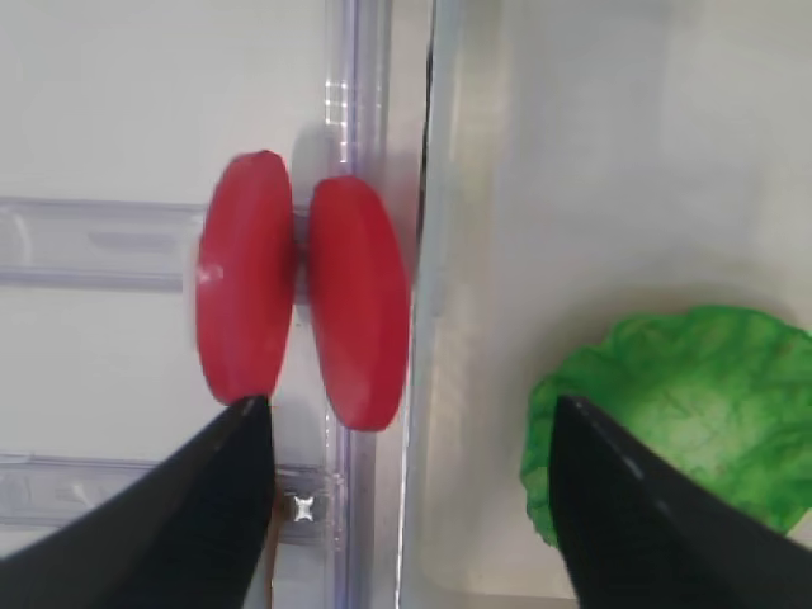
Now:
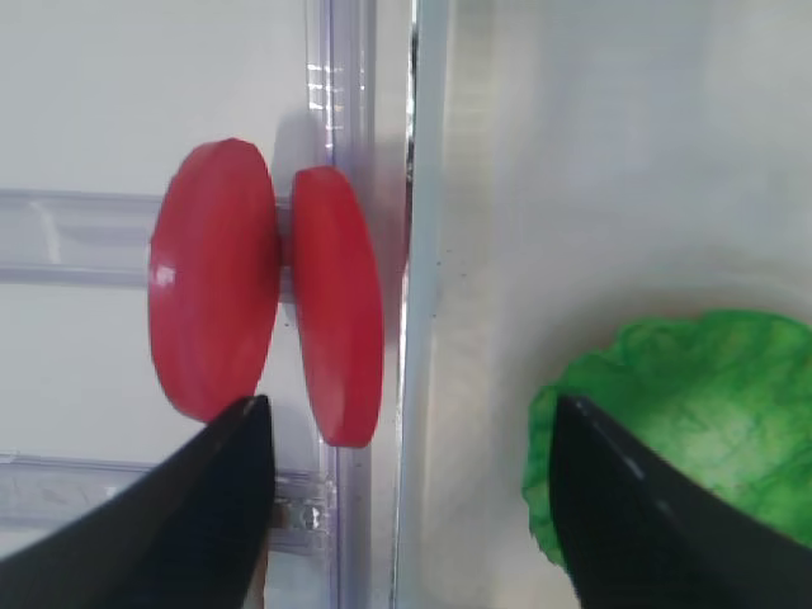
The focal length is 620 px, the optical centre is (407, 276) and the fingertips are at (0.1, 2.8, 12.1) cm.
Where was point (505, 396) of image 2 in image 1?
[504, 390]
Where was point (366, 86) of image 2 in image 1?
[381, 104]
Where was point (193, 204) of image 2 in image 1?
[236, 209]
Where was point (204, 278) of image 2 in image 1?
[244, 276]
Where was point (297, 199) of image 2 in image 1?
[318, 207]
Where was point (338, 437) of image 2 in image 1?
[360, 424]
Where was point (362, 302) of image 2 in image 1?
[393, 295]
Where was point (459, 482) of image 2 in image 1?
[460, 472]
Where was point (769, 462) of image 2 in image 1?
[746, 444]
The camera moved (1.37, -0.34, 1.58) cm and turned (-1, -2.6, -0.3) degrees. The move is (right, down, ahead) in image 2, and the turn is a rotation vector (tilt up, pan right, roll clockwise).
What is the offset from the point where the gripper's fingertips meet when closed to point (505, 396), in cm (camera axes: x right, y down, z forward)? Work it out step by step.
Match in image 1: (504, 390)
Lens distortion: small
Without the rotation = (504, 390) rotated by (1, 2.6, 0.3) degrees = (532, 380)
Parallax in x = 532 − 505 = 27 px
Pixels from centre = 532 − 407 = 125 px
Depth = (focal length × move right − pixels from centre × move ahead) ÷ parallax = (620 × 1.37 − 125 × 1.58) ÷ 27 = (849.4 − 197.5) ÷ 27 = 651.9 ÷ 27 = 24.1 cm
Right of the camera = (x − centre x) × depth ÷ focal length = (505 − 407) × 24.1 ÷ 620 = 3.8 cm
Down from the camera = (y − centre y) × depth ÷ focal length = (396 − 276) × 24.1 ÷ 620 = 4.7 cm
Offset = (right, down, depth) − fingertips = (3.8, 4.7, 24.1) − (0.1, 2.8, 12.1) = (3.7, 1.9, 12.0) cm
Would closing now pinch that exact spot? no
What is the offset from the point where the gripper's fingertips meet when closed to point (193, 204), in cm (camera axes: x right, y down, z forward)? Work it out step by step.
Match in image 1: (236, 209)
Lens distortion: small
Without the rotation = (236, 209) rotated by (1, 2.6, 0.3) degrees = (266, 198)
Parallax in x = 266 − 193 = 73 px
Pixels from centre = 266 − 407 = -141 px
Depth = (focal length × move right − pixels from centre × move ahead) ÷ parallax = (620 × 1.37 − (-141) × 1.58) ÷ 73 = (849.4 − (-222.78)) ÷ 73 = 1072.18 ÷ 73 = 14.7 cm
Right of the camera = (x − centre x) × depth ÷ focal length = (193 − 407) × 14.7 ÷ 620 = -5.1 cm
Down from the camera = (y − centre y) × depth ÷ focal length = (204 − 276) × 14.7 ÷ 620 = -1.7 cm
Offset = (right, down, depth) − fingertips = (-5.1, -1.7, 14.7) − (0.1, 2.8, 12.1) = (-5.2, -4.5, 2.6) cm
Would closing now pinch that exact spot? no
